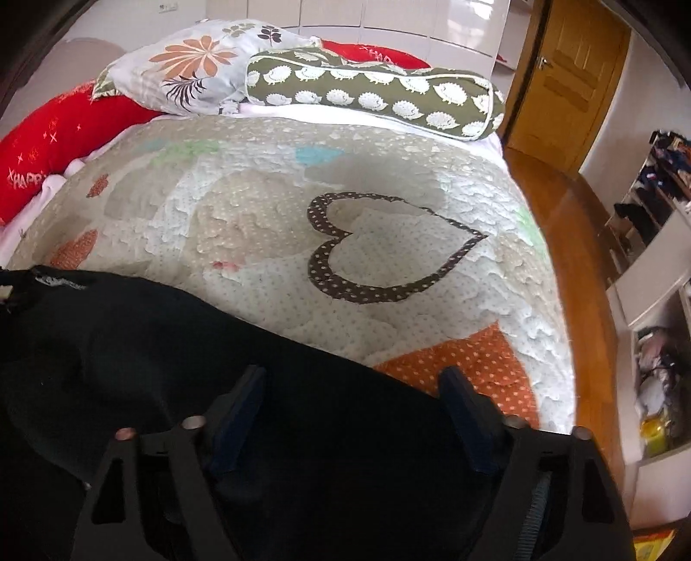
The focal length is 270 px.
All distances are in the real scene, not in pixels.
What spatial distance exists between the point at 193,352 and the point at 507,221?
257 mm

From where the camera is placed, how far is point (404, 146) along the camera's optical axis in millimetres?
268

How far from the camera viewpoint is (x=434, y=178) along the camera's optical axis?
0.23 meters

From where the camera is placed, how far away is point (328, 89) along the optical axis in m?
0.30

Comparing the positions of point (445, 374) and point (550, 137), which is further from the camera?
point (550, 137)

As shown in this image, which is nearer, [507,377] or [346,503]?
[346,503]

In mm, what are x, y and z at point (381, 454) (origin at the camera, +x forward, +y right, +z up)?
(97, 12, -66)

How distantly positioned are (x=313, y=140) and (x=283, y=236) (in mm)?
169

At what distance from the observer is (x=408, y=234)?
174mm

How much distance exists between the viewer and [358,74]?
0.932 feet

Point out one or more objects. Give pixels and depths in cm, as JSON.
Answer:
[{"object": "dark cloth", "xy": [216, 367], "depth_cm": 11.4}]

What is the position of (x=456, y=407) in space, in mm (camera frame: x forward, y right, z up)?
(91, 40, -42)

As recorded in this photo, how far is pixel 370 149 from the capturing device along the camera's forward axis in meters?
0.26

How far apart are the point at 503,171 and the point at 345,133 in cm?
21.6

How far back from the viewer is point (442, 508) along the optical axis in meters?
0.08

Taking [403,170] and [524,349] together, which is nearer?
[524,349]

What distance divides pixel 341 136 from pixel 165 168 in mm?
210

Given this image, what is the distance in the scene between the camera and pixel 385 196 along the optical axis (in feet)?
0.66
